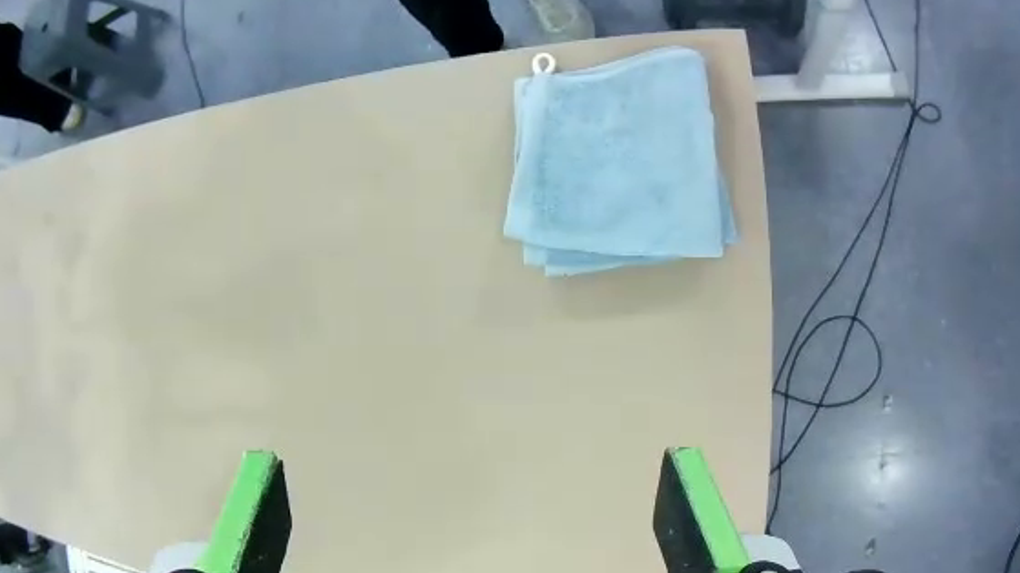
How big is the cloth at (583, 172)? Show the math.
Real span ≈ 18.2 cm
Endpoints: (512, 186), (715, 148)
Apparent span = √((715 − 512)² + (186 − 148)²) = 207 px
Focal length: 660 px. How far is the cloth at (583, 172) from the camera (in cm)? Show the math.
Depth = focal length × real span / apparent span = 660 × 18.2 / 207 = 58.0 cm
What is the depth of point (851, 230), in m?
1.258
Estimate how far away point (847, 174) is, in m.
1.262
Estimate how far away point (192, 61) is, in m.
1.944
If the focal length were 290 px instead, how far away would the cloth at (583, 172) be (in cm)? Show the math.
Depth = focal length × real span / apparent span = 290 × 18.2 / 207 = 25.5 cm
